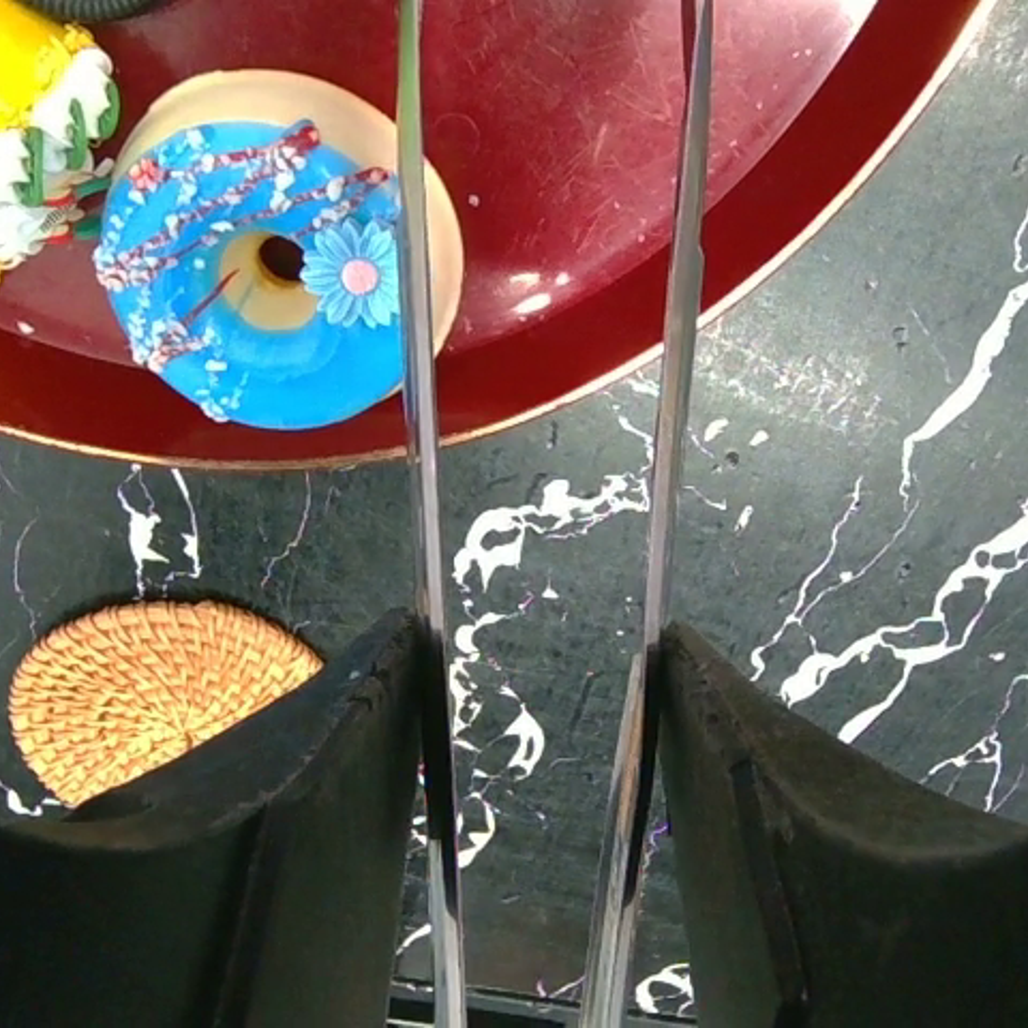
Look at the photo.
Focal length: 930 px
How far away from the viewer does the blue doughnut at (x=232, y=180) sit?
15.9 centimetres.
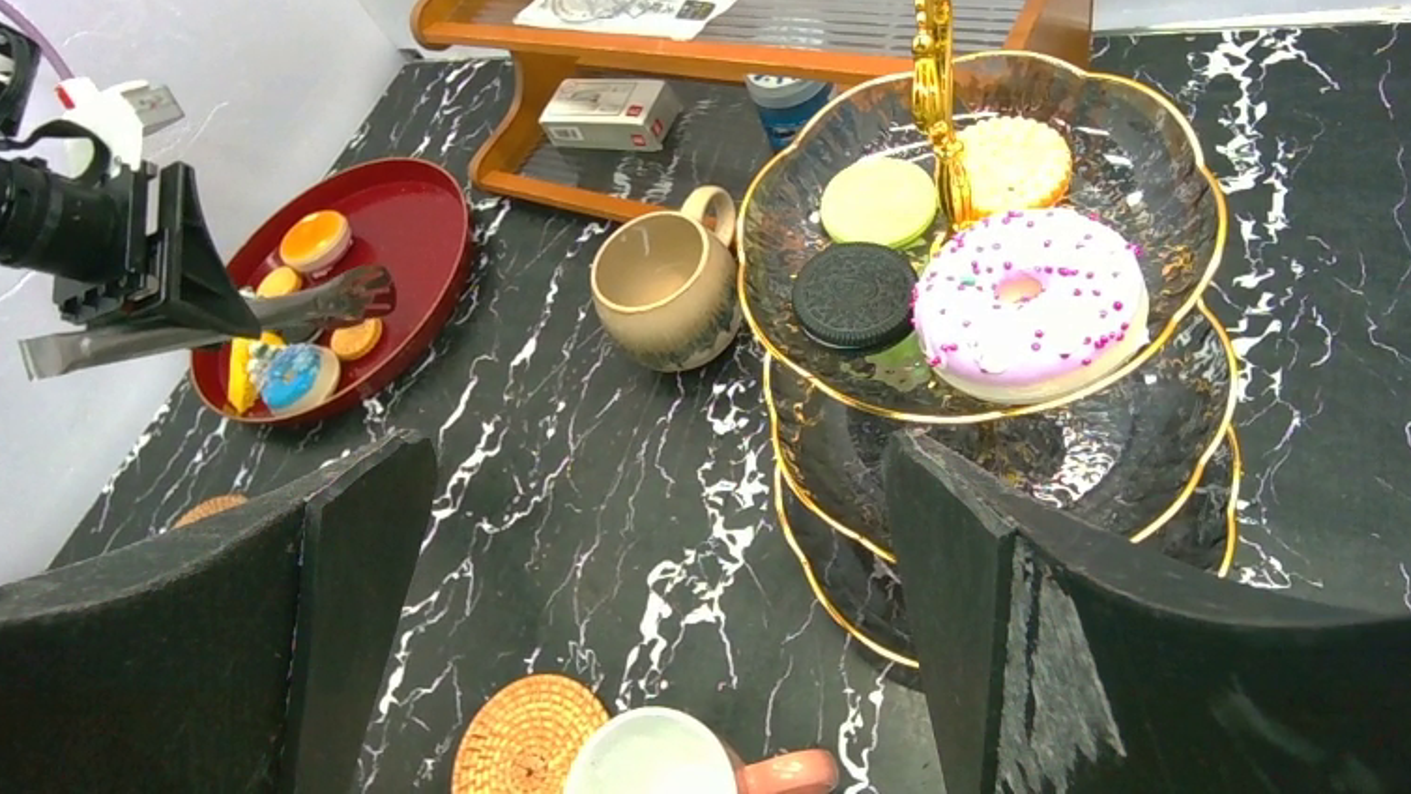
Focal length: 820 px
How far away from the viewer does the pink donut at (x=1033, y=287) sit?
24.1 centimetres.
